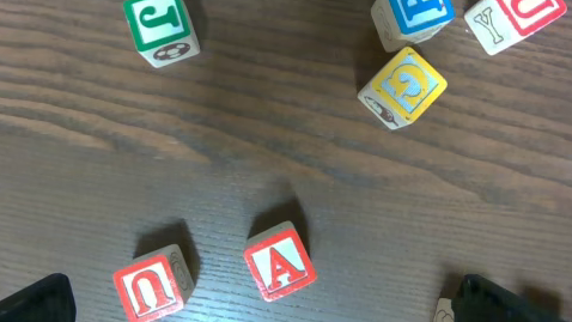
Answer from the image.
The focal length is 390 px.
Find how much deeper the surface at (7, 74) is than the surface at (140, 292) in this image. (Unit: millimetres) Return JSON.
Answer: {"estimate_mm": 30}
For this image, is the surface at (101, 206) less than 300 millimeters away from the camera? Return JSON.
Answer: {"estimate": true}
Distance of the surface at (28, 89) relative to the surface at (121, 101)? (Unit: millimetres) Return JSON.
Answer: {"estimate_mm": 59}
